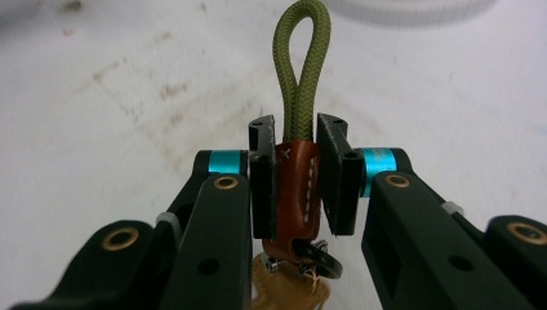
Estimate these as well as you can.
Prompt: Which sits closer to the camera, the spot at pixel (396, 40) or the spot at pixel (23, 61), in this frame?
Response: Closer: the spot at pixel (396, 40)

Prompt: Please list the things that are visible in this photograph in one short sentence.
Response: A black two-fingered gripper, a brown leather keychain with a green cord loop, and a smudged white surface are visible.

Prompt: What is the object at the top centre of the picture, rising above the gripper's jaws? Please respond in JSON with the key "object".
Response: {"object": "green cord loop"}

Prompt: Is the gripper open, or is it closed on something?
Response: Closed on an object

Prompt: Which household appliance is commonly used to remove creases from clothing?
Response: An iron

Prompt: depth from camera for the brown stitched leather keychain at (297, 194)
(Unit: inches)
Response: I'd estimate 3.9 inches.

